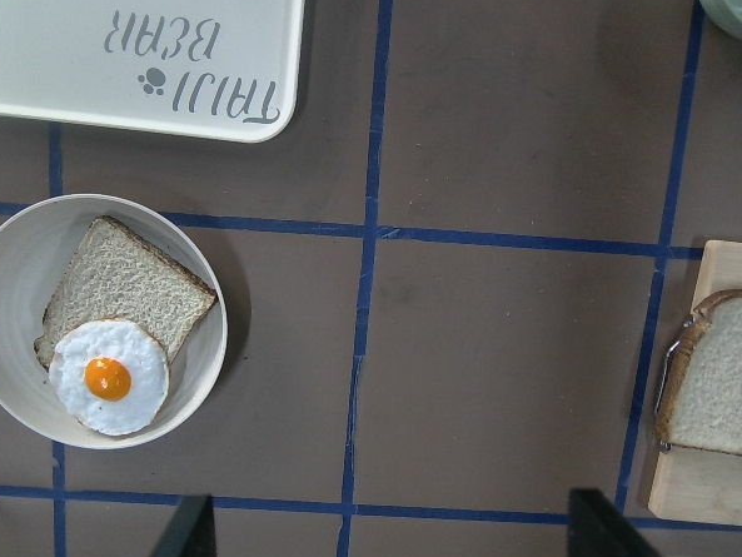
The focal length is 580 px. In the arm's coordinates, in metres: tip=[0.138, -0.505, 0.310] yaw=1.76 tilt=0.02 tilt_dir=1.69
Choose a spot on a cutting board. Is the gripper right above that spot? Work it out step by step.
Cutting board: pixel (696, 482)
Where the gripper would land: (350, 322)
Offset right in the picture ≈ 0.288 m
Offset up in the picture ≈ -0.143 m
Picture right, in the arm's axes = (cos(yaw), sin(yaw)) = (cos(1.76), sin(1.76)) = (-0.188, 0.982)
Picture up, in the arm's axes = (-sin(yaw), cos(yaw)) = (-0.982, -0.188)
Move = offset right × picture right + offset up × picture up = 0.288 × (-0.188, 0.982) + (-0.143) × (-0.982, -0.188) = (0.086, 0.310) m
Target = tip + move = (0.138, -0.505) + (0.086, 0.310) = (0.224, -0.195) m
Length of the move = √(0.086² + 0.310²) = 0.322 m
Lined up (within 0.02 m)? 0.322 ≥ 0.02, so no
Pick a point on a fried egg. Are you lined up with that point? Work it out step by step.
Fried egg: pixel (109, 368)
Where the gripper would land: (350, 322)
Offset right in the picture ≈ -0.184 m
Offset up in the picture ≈ -0.026 m
Picture right, in the arm's axes = (cos(yaw), sin(yaw)) = (cos(1.76), sin(1.76)) = (-0.188, 0.982)
Picture up, in the arm's axes = (-sin(yaw), cos(yaw)) = (-0.982, -0.188)
Move = offset right × picture right + offset up × picture up = -0.184 × (-0.188, 0.982) + (-0.026) × (-0.982, -0.188) = (0.060, -0.176) m
Target = tip + move = (0.138, -0.505) + (0.060, -0.176) = (0.198, -0.681) m
Length of the move = √(0.060² + (-0.176)²) = 0.186 m
Lined up (within 0.02 m)? 0.186 ≥ 0.02, so no
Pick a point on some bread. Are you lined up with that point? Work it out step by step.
Bread: pixel (698, 416)
Where the gripper would land: (350, 322)
Offset right in the picture ≈ 0.276 m
Offset up in the picture ≈ -0.079 m
Picture right, in the arm's axes = (cos(yaw), sin(yaw)) = (cos(1.76), sin(1.76)) = (-0.188, 0.982)
Picture up, in the arm's axes = (-sin(yaw), cos(yaw)) = (-0.982, -0.188)
Move = offset right × picture right + offset up × picture up = 0.276 × (-0.188, 0.982) + (-0.079) × (-0.982, -0.188) = (0.026, 0.286) m
Target = tip + move = (0.138, -0.505) + (0.026, 0.286) = (0.164, -0.219) m
Length of the move = √(0.026² + 0.286²) = 0.287 m
Lined up (within 0.02 m)? 0.287 ≥ 0.02, so no
